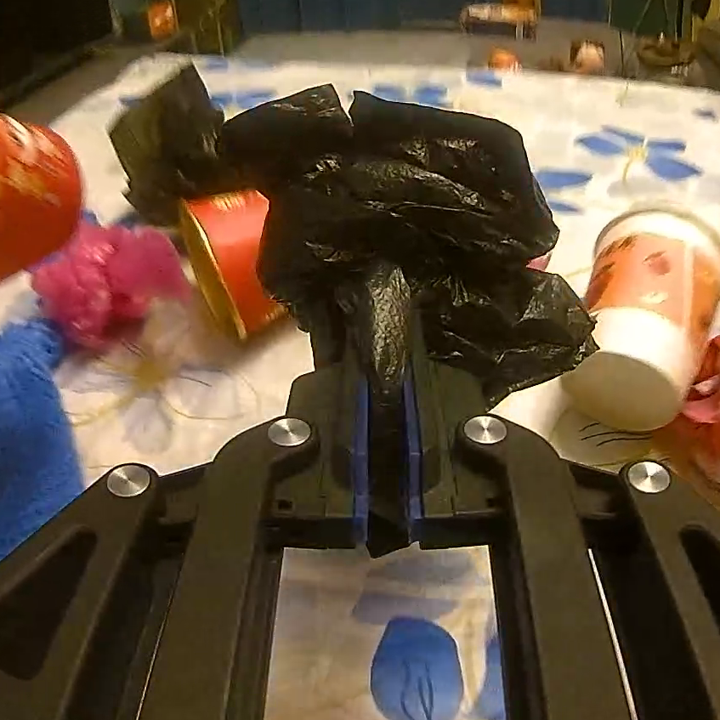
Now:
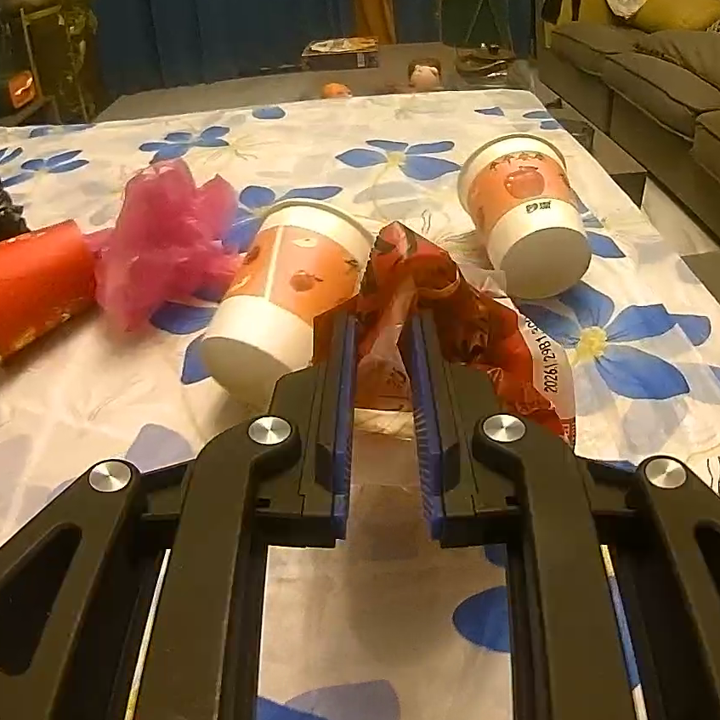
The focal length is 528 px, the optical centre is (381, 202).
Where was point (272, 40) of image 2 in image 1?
out of view
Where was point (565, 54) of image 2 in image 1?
[711, 52]
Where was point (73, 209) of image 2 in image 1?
hidden
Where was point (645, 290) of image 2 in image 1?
out of view
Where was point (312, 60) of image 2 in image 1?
[471, 25]
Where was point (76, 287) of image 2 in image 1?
hidden
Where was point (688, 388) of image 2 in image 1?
out of view
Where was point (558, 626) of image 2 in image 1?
on the gripper
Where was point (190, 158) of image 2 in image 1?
hidden
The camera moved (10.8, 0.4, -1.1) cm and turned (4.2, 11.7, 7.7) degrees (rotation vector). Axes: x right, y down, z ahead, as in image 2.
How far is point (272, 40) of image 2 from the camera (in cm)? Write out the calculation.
In image 1: out of view, so can't triangulate
Estimated depth ≈ 322.4 cm
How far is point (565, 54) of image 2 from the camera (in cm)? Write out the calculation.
In image 1: (711, 52)
Lens distortion: too large to triangulate
Estimated depth ≈ 229.1 cm
